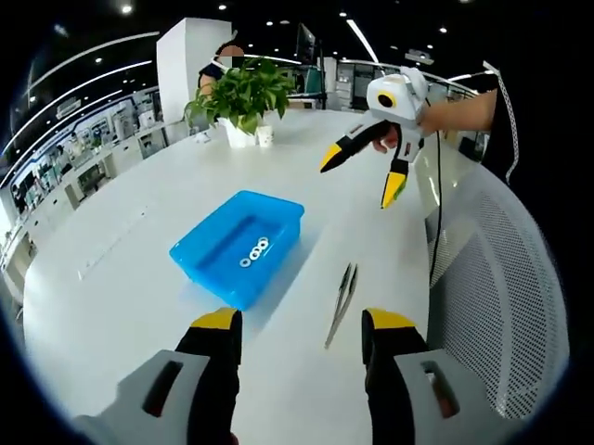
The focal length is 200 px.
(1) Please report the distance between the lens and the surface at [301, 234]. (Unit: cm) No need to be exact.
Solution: 32
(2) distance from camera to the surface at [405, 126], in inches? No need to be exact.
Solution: 9
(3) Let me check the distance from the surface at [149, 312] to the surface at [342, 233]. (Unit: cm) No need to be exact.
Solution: 32
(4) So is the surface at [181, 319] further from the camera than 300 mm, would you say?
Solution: no
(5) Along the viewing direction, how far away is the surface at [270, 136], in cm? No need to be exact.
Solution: 64
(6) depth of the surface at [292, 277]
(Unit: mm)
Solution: 251
